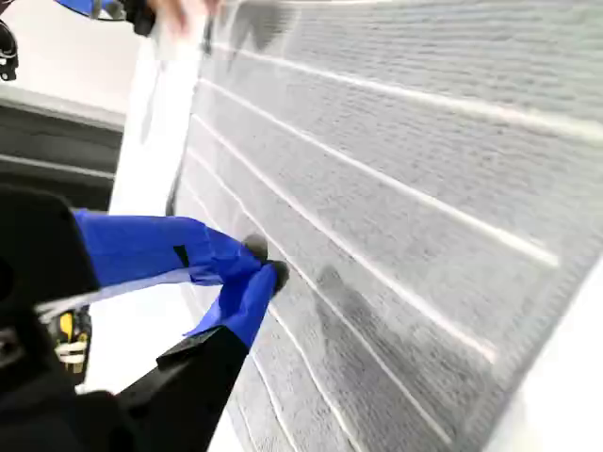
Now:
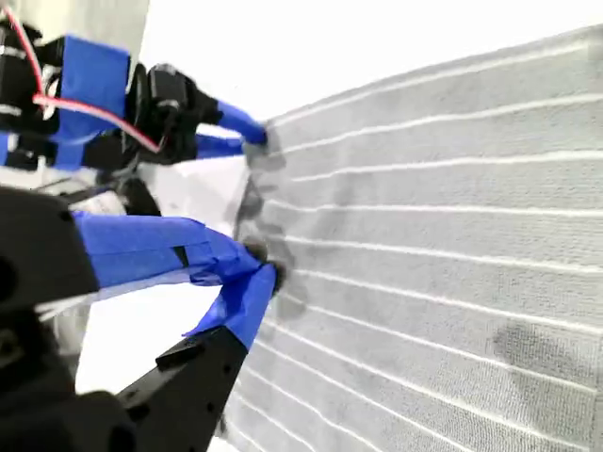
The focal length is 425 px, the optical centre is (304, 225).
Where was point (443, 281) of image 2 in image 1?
[365, 57]
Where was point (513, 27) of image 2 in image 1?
out of view
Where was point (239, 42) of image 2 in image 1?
out of view
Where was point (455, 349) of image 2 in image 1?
[359, 162]
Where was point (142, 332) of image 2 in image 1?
[139, 181]
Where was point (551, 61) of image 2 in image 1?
out of view
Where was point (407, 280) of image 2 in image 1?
[327, 67]
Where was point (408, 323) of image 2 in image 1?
[318, 132]
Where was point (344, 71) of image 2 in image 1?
out of view
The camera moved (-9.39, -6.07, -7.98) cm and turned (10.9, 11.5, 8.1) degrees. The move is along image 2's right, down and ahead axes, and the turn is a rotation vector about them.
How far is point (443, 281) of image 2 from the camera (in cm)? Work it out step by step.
In image 1: (365, 57)
Lens distortion: small
Corrected for the turn = (365, 57) rotated by (-10.9, -11.5, -8.1) degrees = (261, 145)
Disparity in x = 261 - 443 = -182 px
Pixels from centre = 261 - 304 = -43 px
Depth = (focal length * move right - pixels from centre * move ahead) / disparity = (425 * (-9.39) - (-43) * (-7.98)) / (-182) = (-3990.75 - 343.14) / (-182) = -4333.89 / (-182) = 23.8 cm
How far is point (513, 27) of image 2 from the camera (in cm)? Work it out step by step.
In image 1: out of view, so can't triangulate
Estimated depth: about 21.1 cm
